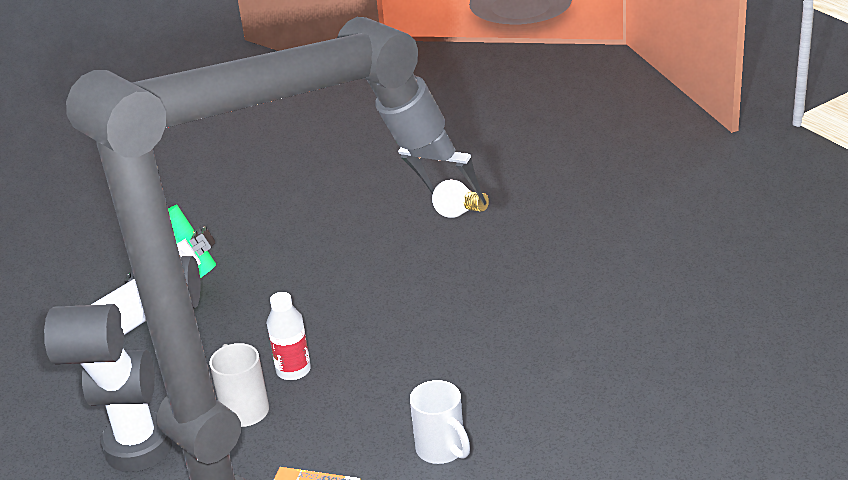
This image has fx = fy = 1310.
the bottle near <287, 338> z-depth (feet) = 6.1
distance camera to the mug near <438, 422> (feet) = 5.6
front-most of the point at <19, 69>, the point at <130, 413> = point at <130, 413>
how much farther the point at <299, 105> is than the bulb near <456, 199> (feet) = 2.6
viewer distance to the point at <269, 331> (feet) = 6.2
